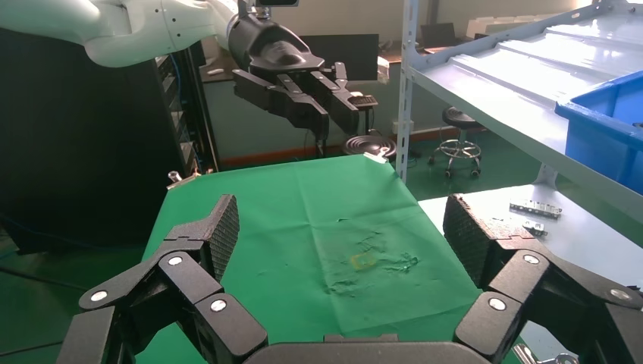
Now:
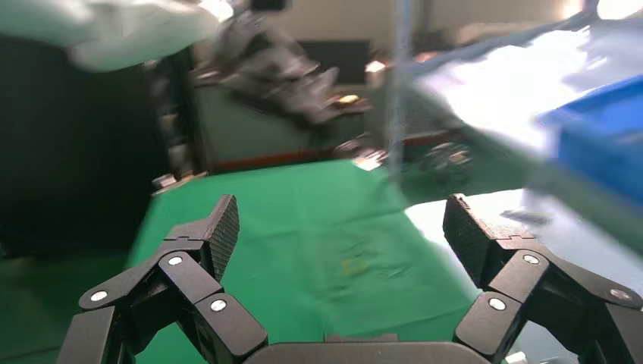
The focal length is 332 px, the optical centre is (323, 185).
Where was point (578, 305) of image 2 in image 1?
on the gripper
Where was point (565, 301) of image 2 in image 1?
on the gripper
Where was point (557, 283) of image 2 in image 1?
on the gripper
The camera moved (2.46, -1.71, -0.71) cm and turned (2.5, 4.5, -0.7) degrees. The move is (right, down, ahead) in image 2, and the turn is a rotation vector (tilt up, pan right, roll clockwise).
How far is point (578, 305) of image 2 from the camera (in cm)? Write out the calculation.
Same point in image 1: it moves with the camera, so can't triangulate
Depth ≈ 8.9 cm
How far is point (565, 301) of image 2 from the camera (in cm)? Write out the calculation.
Same point in image 1: it moves with the camera, so can't triangulate
Depth ≈ 9.1 cm
